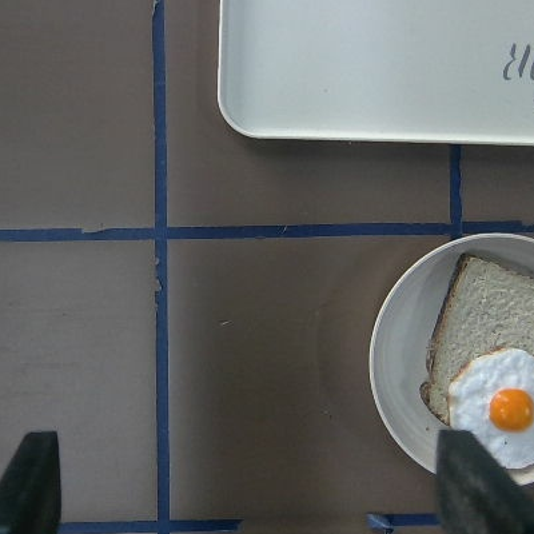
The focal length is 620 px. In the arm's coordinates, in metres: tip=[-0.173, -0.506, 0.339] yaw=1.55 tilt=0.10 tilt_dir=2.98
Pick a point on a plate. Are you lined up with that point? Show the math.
Plate: pixel (409, 313)
Going straight down, the gripper lands at: (204, 294)
Gap right in the image ≈ 0.164 m
Gap up in the image ≈ -0.017 m
Image right, in the arm's axes = (cos(yaw), sin(yaw)) = (cos(1.55), sin(1.55)) = (0.021, 1.000)
Image up, in the arm's axes = (-sin(yaw), cos(yaw)) = (-1.000, 0.021)
Move = gap right × image right + gap up × image up = 0.164 × (0.021, 1.000) + (-0.017) × (-1.000, 0.021) = (0.020, 0.164) m
Goal = tip + move = (-0.173, -0.506) + (0.020, 0.164) = (-0.153, -0.342) m
Distance to move = √(0.020² + 0.164²) = 0.165 m
Lined up (within 0.02 m)? 0.165 ≥ 0.02, so no
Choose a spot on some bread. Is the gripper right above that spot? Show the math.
Bread: pixel (498, 309)
Going straight down, the gripper lands at: (204, 294)
Gap right in the image ≈ 0.229 m
Gap up in the image ≈ -0.012 m
Image right, in the arm's axes = (cos(yaw), sin(yaw)) = (cos(1.55), sin(1.55)) = (0.021, 1.000)
Image up, in the arm's axes = (-sin(yaw), cos(yaw)) = (-1.000, 0.021)
Move = gap right × image right + gap up × image up = 0.229 × (0.021, 1.000) + (-0.012) × (-1.000, 0.021) = (0.017, 0.229) m
Goal = tip + move = (-0.173, -0.506) + (0.017, 0.229) = (-0.156, -0.277) m
Distance to move = √(0.017² + 0.229²) = 0.230 m
Lined up (within 0.02 m)? 0.230 ≥ 0.02, so no
